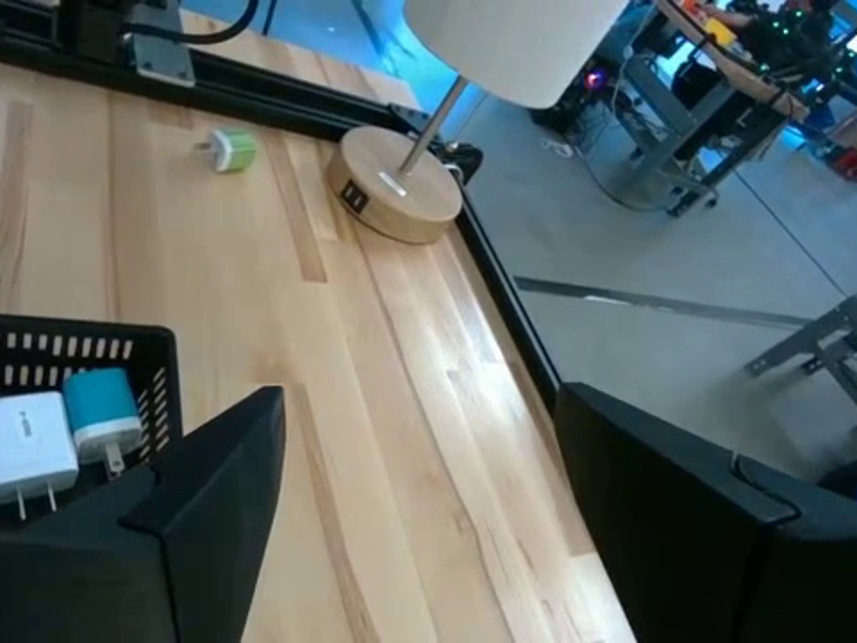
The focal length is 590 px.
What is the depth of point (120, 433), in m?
0.295
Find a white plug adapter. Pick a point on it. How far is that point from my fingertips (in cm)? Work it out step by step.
Where the fingertips would meet: at (437, 417), depth: about 10.9 cm
White plug adapter: at (29, 461), depth: about 27.0 cm
Ahead = object depth - fingertip depth = 27.0 - 10.9 = 16.1 cm
Right of the fingertips: about -17.4 cm
Down from the fingertips: about 4.9 cm
Straight-line distance = sqrt(ahead^2 + right^2 + down^2) = sqrt(16.1^2 + (-17.4)^2 + 4.9^2) = 24.2 cm
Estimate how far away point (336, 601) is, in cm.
32.8
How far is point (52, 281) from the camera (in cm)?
36.7
